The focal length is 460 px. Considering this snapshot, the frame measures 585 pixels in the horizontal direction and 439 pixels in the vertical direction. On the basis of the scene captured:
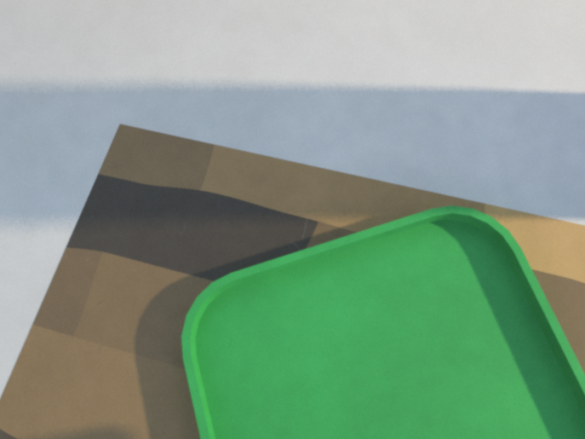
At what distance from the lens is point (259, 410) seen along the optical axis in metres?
0.212

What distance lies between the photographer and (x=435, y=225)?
23.5 cm

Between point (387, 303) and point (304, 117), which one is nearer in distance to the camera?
point (387, 303)

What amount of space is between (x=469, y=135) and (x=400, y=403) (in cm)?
14.4

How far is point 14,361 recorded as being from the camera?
0.229 metres

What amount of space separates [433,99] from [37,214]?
23.0cm

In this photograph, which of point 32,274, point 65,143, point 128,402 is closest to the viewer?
point 128,402

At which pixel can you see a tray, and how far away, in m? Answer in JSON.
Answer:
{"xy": [387, 344], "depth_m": 0.218}

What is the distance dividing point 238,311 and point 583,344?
6.37 inches

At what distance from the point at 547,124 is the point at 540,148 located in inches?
0.64

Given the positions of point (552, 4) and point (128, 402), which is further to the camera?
point (552, 4)

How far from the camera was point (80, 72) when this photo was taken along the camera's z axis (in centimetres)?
28.4

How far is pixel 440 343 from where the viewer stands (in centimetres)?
21.7

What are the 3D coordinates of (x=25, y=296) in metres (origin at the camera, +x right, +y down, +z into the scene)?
(-0.138, 0.040, 0.240)

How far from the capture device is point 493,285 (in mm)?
224

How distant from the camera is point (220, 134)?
0.865 feet

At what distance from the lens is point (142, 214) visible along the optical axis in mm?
250

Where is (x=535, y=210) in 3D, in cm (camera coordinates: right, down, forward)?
(12.4, -0.5, 23.8)
